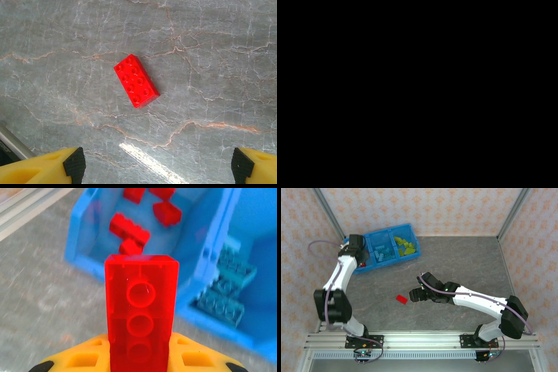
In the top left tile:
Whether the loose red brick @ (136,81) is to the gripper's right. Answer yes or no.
No

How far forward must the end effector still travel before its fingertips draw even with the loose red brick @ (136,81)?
14.5 cm

